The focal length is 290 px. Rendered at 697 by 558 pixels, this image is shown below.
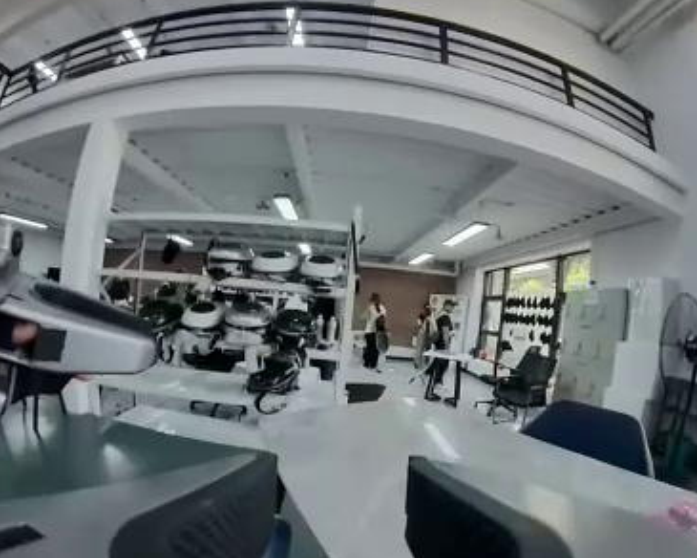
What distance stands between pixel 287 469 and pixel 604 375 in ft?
11.965

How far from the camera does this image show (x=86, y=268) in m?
1.808

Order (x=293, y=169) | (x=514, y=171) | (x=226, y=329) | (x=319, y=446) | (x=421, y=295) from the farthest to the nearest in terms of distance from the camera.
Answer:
(x=421, y=295), (x=293, y=169), (x=514, y=171), (x=226, y=329), (x=319, y=446)

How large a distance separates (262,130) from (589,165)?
2.965 meters

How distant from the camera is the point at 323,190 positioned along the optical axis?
389.6cm

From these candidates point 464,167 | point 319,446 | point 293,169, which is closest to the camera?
point 319,446

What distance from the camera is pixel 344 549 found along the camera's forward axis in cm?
28.0

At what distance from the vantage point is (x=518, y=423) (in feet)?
10.910

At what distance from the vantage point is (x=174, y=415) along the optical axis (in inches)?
93.07

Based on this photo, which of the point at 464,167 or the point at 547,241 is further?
the point at 547,241

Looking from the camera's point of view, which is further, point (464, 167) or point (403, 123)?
point (464, 167)

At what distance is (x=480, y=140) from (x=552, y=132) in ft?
2.182

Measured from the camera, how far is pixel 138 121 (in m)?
1.963

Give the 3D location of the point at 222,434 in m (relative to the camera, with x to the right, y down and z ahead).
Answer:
(-1.123, 1.349, 2.181)

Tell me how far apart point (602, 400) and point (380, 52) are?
4.140 meters

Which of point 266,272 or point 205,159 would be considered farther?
point 205,159

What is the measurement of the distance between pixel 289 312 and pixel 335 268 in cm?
43.9

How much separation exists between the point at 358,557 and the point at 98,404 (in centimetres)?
278.4

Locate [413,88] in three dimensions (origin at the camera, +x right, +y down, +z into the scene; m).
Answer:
(0.467, -1.397, 1.928)

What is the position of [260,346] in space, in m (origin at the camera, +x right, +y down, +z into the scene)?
(-0.583, 0.441, 1.814)

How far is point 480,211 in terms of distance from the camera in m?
3.923

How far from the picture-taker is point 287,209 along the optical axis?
12.299 feet

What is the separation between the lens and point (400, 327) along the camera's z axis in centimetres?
572.8
